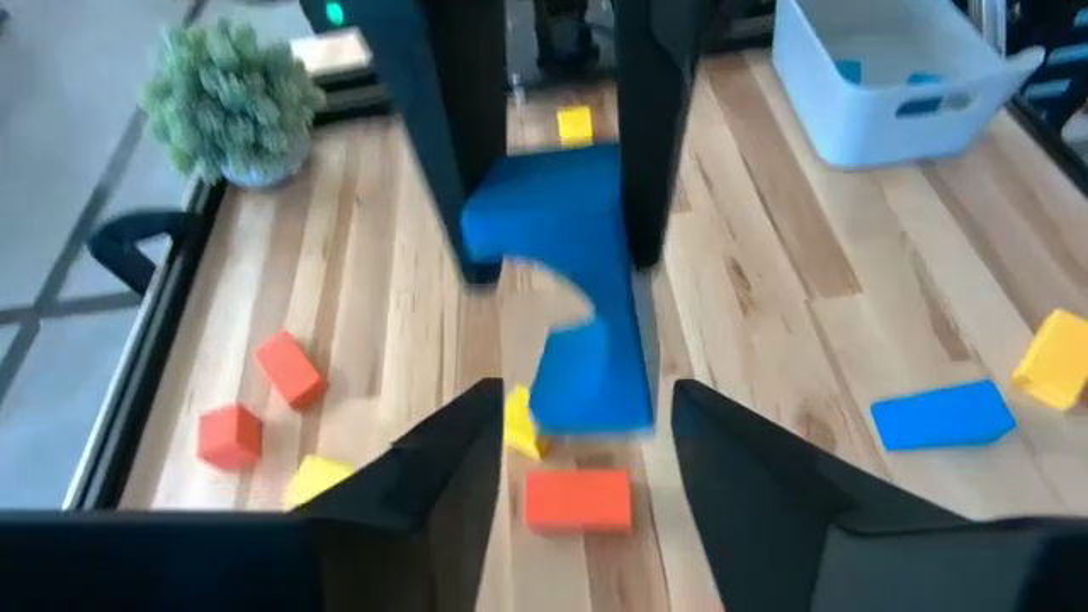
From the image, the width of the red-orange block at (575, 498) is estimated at 0.032 metres.
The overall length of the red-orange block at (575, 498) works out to 0.059 metres.
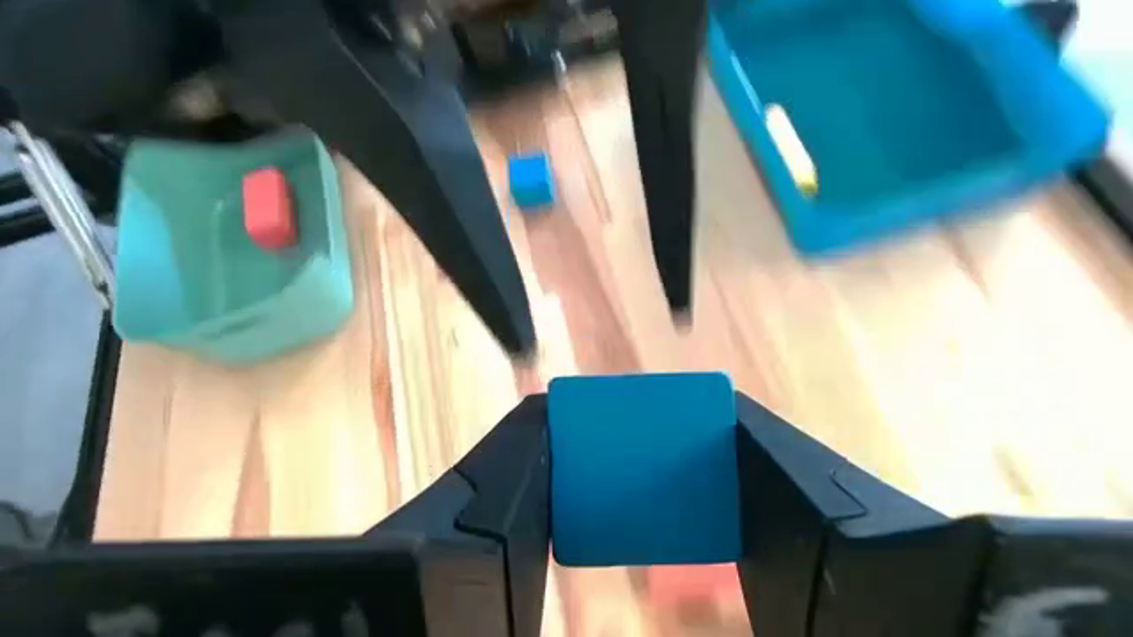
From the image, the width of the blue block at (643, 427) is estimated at 0.028 metres.
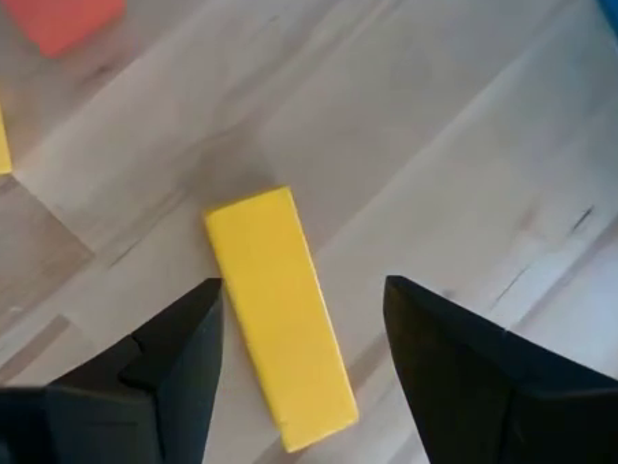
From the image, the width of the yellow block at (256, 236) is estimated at 0.030 metres.
